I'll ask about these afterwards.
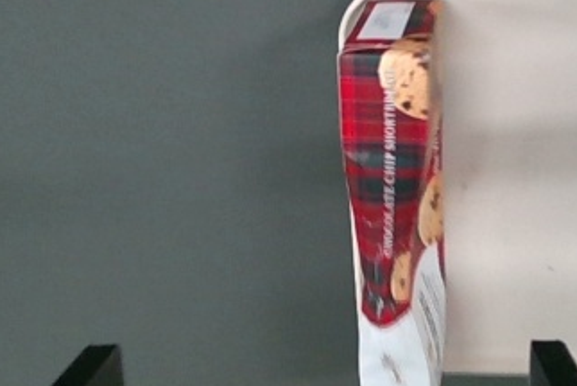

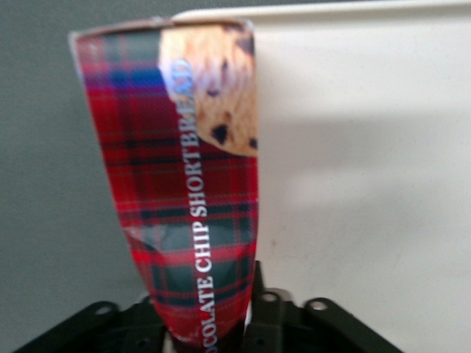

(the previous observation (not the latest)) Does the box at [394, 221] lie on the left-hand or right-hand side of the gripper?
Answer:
right
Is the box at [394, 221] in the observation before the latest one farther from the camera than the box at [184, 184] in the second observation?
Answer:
yep
